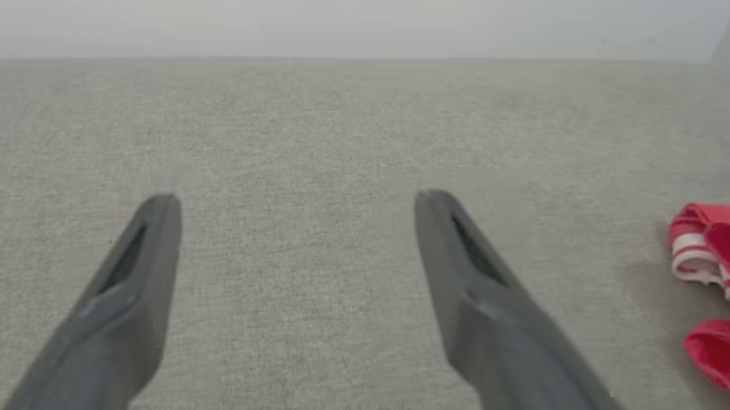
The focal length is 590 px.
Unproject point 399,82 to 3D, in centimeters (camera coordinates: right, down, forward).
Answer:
(2.4, -9.0, 43.0)

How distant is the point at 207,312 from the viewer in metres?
0.246

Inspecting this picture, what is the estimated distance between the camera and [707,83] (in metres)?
0.496

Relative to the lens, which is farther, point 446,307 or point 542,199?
point 542,199

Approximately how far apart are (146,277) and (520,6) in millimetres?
667

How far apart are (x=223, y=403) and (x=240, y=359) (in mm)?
18

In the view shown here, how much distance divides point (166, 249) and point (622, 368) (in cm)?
22.1

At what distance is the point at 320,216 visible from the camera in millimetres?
297

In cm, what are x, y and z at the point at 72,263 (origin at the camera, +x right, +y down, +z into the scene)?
(-12.8, 2.6, 25.4)

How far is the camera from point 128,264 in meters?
0.086

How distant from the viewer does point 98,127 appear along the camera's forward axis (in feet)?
1.107

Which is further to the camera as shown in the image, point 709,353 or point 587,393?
point 709,353

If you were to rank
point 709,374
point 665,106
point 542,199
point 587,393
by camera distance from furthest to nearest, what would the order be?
1. point 665,106
2. point 542,199
3. point 709,374
4. point 587,393

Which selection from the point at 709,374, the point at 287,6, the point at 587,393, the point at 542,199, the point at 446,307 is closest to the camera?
the point at 587,393

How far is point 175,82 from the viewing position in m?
0.394

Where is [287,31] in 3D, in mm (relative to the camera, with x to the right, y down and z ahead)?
(-82, -182, 605)

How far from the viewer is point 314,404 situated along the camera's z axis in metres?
0.225

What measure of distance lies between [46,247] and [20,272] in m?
0.016

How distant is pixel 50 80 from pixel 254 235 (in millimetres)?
212

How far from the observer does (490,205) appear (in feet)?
1.052

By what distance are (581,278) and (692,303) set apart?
0.159 ft

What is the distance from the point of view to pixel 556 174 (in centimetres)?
35.1
